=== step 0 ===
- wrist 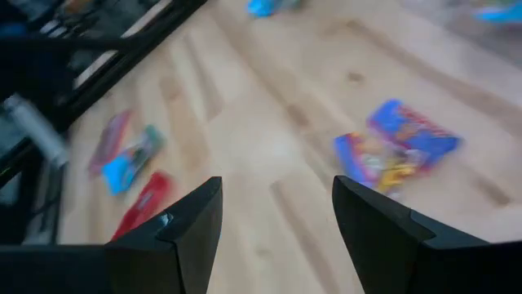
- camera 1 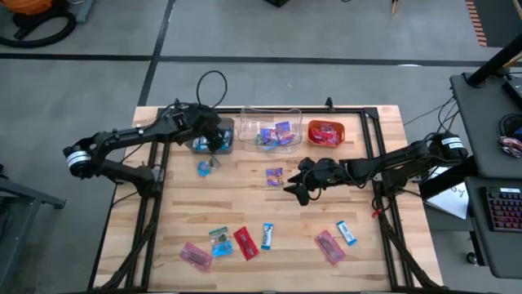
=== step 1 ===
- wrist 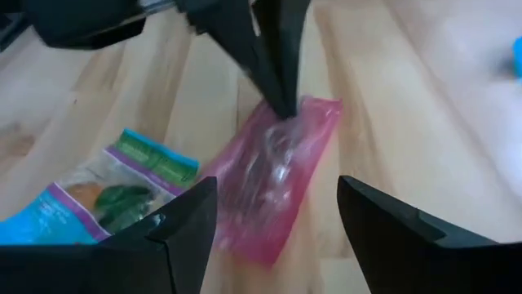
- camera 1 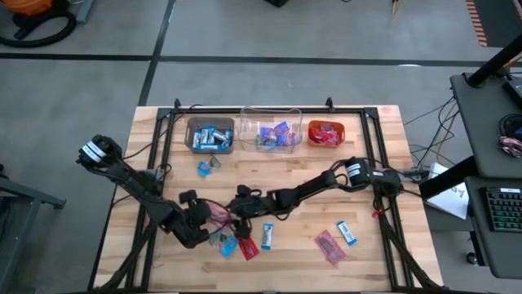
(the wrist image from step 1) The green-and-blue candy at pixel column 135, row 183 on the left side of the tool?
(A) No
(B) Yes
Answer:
(B) Yes
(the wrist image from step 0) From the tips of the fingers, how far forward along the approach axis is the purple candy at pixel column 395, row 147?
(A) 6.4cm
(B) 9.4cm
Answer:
(B) 9.4cm
